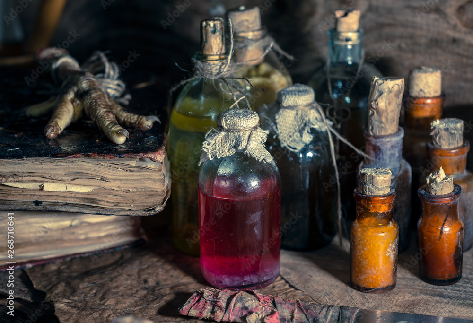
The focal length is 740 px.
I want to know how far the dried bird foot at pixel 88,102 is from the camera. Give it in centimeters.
53.9
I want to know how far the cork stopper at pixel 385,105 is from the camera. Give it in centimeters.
50.3
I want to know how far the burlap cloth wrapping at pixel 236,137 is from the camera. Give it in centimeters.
47.5
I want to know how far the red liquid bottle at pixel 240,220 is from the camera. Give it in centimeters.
49.0
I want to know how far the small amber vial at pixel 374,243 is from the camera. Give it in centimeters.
48.3
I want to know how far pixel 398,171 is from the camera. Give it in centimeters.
51.9
